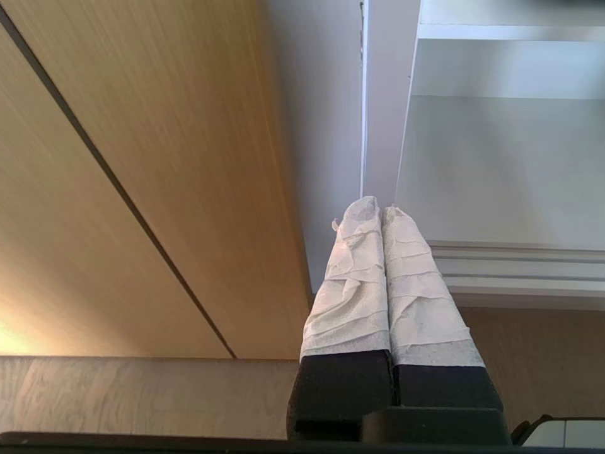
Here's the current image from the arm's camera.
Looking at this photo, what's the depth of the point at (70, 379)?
It's roughly 792 mm from the lens.
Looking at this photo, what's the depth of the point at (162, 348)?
It's roughly 705 mm from the lens.
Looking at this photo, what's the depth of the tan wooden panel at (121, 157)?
It's roughly 351 mm from the lens.
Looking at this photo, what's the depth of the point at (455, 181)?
It's roughly 914 mm from the lens.
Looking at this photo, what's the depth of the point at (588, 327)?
It's roughly 789 mm from the lens.
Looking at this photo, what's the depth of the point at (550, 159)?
It's roughly 937 mm from the lens.
